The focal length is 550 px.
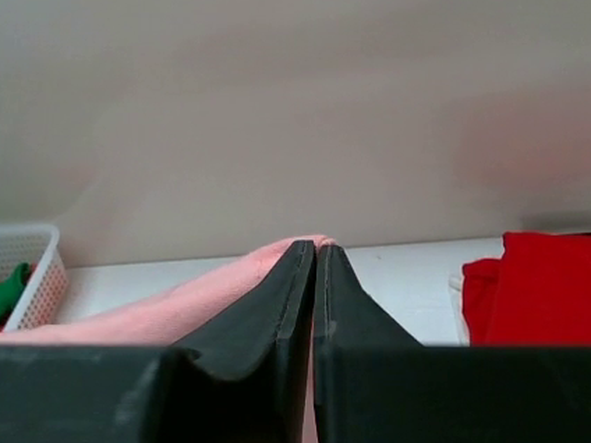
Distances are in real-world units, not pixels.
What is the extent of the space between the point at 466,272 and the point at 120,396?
2.361 feet

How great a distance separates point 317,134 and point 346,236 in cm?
19.6

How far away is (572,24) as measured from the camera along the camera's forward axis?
527mm

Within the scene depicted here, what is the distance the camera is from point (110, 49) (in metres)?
0.617

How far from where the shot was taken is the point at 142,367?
3.7 centimetres

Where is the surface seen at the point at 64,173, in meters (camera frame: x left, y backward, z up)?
(0.319, -0.779, 0.067)

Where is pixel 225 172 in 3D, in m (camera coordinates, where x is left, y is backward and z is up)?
(0.094, -0.744, 0.067)

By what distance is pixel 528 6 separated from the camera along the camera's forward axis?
1.703 ft

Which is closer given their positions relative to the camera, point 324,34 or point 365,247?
point 324,34

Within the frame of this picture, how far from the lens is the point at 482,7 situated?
1.727 feet

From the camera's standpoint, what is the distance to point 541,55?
0.558m

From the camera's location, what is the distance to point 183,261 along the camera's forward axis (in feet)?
2.986

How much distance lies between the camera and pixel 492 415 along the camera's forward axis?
0.104ft

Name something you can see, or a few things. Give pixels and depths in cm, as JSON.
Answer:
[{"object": "red t-shirt", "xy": [590, 296], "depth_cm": 61.2}]

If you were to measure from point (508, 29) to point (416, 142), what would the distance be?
0.177m

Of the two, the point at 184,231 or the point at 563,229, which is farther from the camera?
the point at 184,231

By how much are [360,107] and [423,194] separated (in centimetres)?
16.7

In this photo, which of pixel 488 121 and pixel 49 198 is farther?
pixel 49 198
